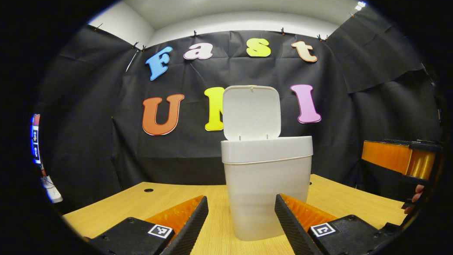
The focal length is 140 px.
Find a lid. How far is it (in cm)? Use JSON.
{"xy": [250, 101], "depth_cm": 40.3}
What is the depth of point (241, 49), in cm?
79.5
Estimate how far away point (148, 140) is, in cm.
66.4
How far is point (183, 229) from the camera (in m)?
0.073
